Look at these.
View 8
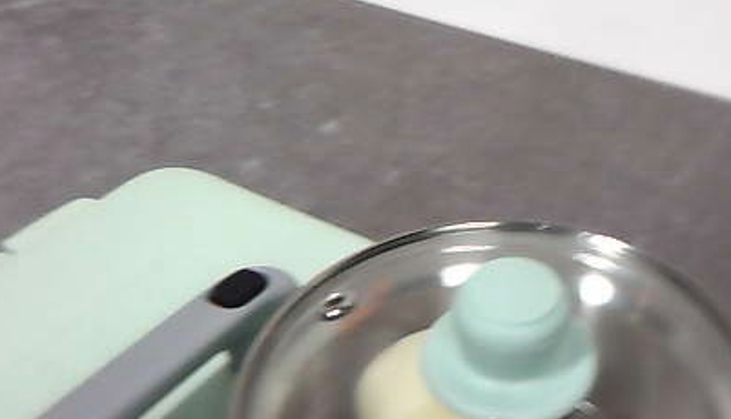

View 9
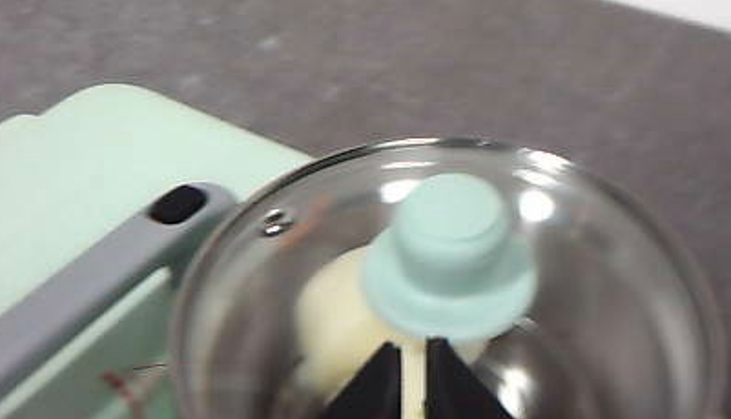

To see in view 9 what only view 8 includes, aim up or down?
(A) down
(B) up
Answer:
B
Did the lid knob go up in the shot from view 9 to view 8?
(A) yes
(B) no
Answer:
B
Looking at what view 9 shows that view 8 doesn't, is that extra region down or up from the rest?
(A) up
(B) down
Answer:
B
